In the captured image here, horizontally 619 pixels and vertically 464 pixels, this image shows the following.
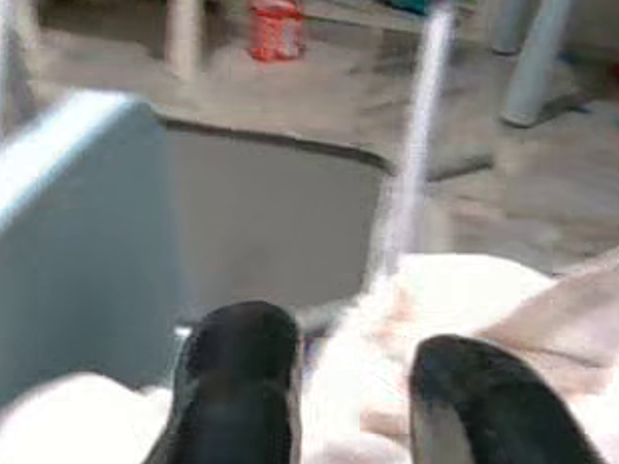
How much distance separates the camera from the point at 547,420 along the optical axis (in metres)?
0.07

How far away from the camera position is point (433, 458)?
3.48 inches

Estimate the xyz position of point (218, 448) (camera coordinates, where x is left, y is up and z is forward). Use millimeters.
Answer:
(8, -18, 65)

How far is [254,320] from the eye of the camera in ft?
0.30

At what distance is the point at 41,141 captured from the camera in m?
0.35

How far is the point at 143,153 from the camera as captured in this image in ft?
1.34

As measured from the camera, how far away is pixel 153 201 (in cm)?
42.7

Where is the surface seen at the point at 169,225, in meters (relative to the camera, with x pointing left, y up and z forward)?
(0.077, 0.003, 0.450)

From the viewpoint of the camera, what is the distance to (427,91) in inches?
29.40

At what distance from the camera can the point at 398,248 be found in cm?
75.6

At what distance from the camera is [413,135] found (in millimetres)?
759

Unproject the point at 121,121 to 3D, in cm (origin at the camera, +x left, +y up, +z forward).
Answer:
(8.9, 5.1, 38.7)
